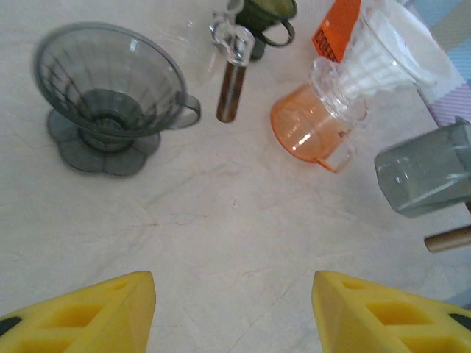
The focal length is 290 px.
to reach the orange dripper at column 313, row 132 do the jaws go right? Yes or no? yes
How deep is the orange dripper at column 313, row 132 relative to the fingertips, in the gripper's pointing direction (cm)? 26.8cm
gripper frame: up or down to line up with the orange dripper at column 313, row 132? down
